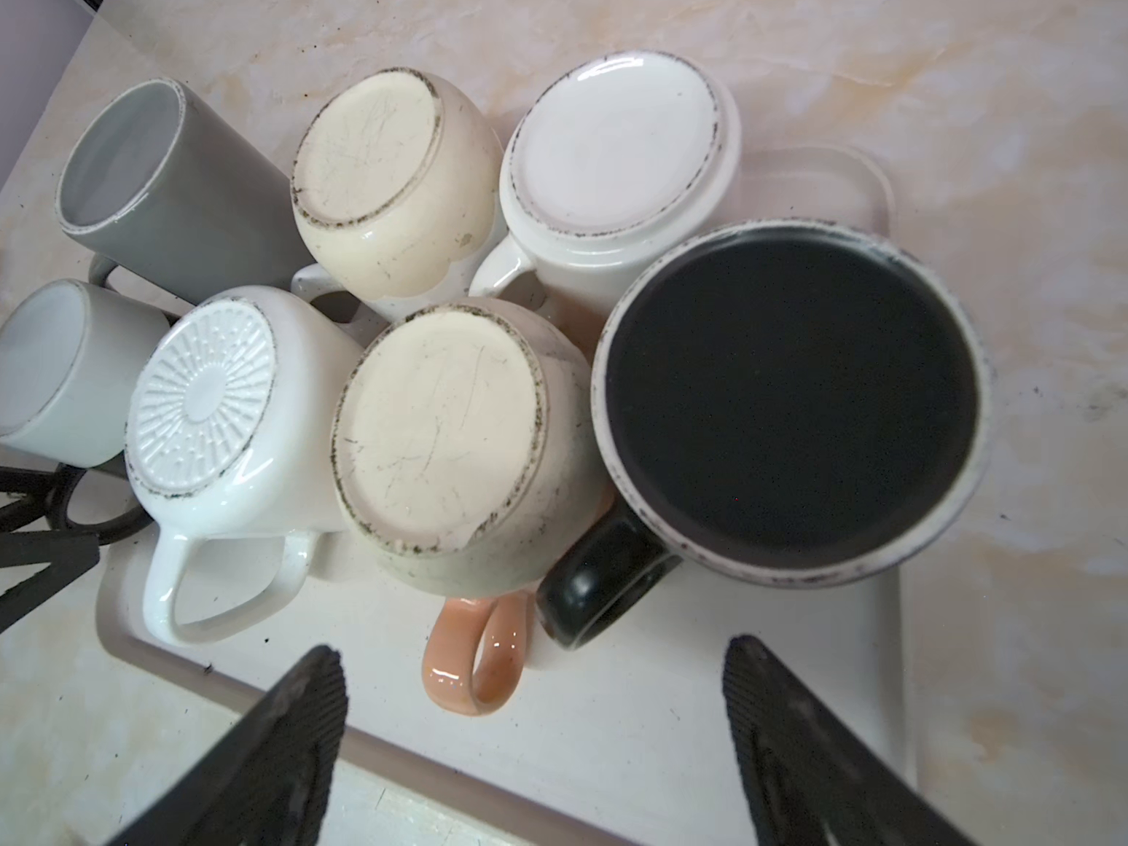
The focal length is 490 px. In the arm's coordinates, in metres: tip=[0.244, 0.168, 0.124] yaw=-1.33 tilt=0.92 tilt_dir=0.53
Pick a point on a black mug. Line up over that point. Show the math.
Black mug: pixel (790, 396)
Going straight down, the gripper lands at: (581, 650)
Error right in the picture ≈ 0.057 m
Error up in the picture ≈ 0.049 m
Picture right, in the arm's axes = (cos(yaw), sin(yaw)) = (cos(-1.33), sin(-1.33)) = (0.238, -0.971)
Picture up, in the arm's axes = (-sin(yaw), cos(yaw)) = (0.971, 0.238)
Move = error right × picture right + error up × picture up = 0.057 × (0.238, -0.971) + 0.049 × (0.971, 0.238) = (0.061, -0.044) m
Target = tip + move = (0.244, 0.168) + (0.061, -0.044) = (0.305, 0.124) m
Distance to move = √(0.061² + (-0.044)²) = 0.075 m
Lined up to begin with (within 0.02 m)? 0.075 ≥ 0.02, so no
